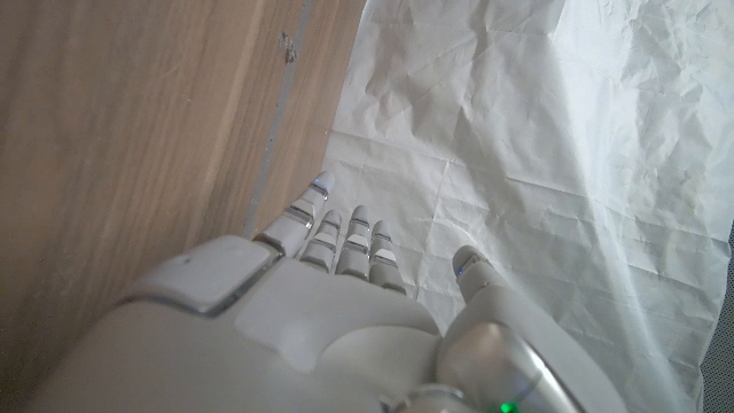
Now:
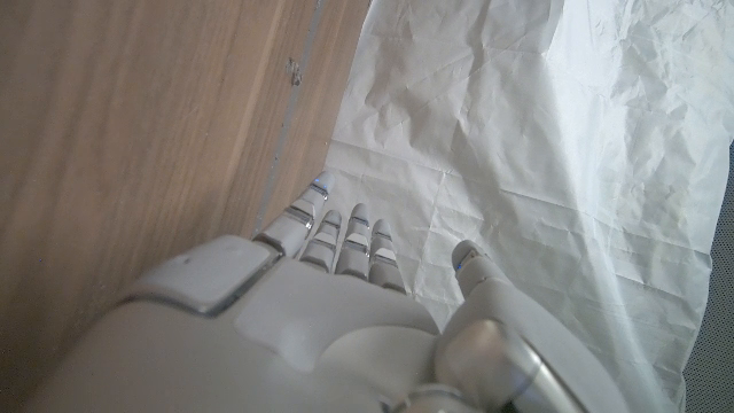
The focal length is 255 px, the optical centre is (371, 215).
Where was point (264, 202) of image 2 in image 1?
[259, 186]
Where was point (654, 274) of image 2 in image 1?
[669, 264]
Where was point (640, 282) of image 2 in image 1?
[654, 272]
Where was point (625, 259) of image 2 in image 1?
[638, 249]
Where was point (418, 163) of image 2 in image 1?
[420, 152]
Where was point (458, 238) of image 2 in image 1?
[462, 228]
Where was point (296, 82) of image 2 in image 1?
[290, 59]
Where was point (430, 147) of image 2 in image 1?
[433, 135]
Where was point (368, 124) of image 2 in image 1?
[369, 113]
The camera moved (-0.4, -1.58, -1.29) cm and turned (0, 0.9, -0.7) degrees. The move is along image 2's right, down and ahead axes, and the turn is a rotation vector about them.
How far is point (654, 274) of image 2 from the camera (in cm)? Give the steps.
Match in image 1: (669, 264)
Lens distortion: small
Without the rotation = (669, 264) rotated by (0, -0.9, 0.7) degrees = (659, 267)
Shift in y = 267 - 274 = -7 px, too small to triangulate
Estimated depth: about 50.8 cm
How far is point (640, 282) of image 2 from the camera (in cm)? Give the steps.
Match in image 1: (654, 272)
Lens distortion: small
Without the rotation = (654, 272) rotated by (0, -0.9, 0.7) degrees = (645, 274)
Shift in y = 274 - 282 = -8 px, too small to triangulate
Estimated depth: about 51.3 cm
